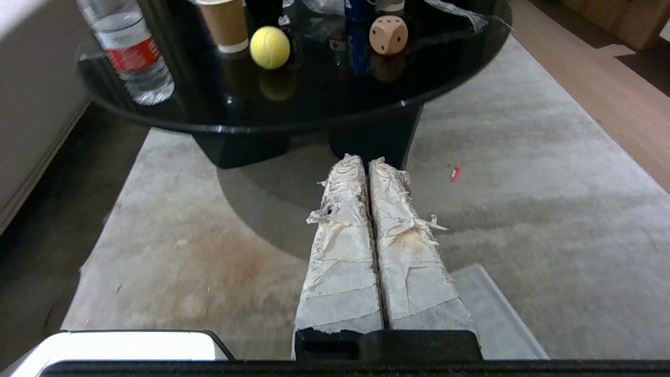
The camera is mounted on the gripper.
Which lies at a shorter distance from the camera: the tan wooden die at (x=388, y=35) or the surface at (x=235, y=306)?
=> The tan wooden die at (x=388, y=35).
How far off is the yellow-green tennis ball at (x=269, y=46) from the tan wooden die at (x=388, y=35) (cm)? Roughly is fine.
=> 20 cm.
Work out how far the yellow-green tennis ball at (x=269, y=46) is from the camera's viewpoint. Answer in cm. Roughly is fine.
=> 55 cm.
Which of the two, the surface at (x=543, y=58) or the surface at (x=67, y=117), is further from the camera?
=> The surface at (x=543, y=58).
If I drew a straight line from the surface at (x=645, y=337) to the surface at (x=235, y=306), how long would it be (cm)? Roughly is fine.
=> 85 cm.
